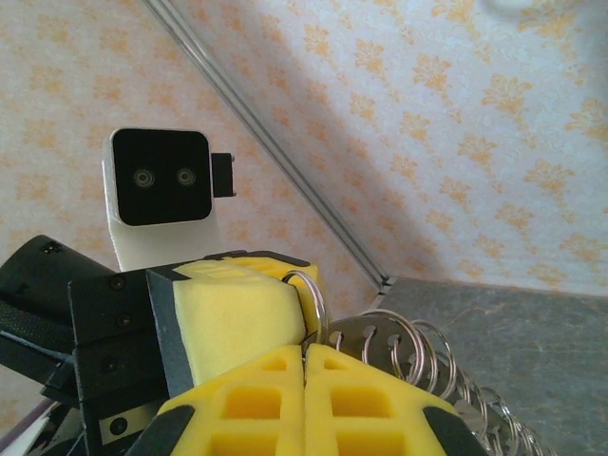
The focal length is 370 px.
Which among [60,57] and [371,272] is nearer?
[60,57]

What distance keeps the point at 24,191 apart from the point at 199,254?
618 millimetres

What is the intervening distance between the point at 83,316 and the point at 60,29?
0.73 meters

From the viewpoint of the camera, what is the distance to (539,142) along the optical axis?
444 mm

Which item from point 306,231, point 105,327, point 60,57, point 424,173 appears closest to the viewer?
point 105,327

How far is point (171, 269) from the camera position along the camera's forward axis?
5.20 inches

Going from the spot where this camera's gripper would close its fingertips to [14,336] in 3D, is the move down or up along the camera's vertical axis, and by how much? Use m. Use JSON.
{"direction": "down", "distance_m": 0.025}

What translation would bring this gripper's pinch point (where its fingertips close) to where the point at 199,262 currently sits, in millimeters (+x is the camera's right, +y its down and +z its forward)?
(-43, -21, 50)

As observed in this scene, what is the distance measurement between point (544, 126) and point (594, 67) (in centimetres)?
8.0

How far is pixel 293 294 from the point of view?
9.8 cm

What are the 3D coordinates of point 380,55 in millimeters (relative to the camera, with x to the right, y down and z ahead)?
(99, -231, 504)

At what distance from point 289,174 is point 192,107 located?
0.25 m

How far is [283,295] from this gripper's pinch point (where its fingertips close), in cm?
1.8

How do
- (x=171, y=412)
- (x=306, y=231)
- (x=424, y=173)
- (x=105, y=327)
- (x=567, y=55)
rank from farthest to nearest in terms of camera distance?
(x=306, y=231) → (x=424, y=173) → (x=567, y=55) → (x=105, y=327) → (x=171, y=412)

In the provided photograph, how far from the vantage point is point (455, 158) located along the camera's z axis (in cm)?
54.6

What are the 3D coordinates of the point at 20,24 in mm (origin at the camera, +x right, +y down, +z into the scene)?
(-490, -342, 629)

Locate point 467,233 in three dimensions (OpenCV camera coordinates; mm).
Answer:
(279, 15, 645)

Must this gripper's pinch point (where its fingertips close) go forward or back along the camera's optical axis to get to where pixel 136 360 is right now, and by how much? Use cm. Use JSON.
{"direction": "forward", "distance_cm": 5.1}

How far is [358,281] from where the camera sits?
37.46 inches

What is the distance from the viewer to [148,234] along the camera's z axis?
0.541ft

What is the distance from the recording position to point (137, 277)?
0.487 feet

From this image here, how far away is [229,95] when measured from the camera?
0.78 m

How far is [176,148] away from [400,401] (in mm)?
139

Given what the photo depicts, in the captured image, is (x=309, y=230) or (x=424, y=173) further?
(x=309, y=230)

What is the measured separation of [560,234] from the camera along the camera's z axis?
518 millimetres

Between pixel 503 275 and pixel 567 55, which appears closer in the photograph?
pixel 567 55

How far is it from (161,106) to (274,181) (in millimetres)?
278
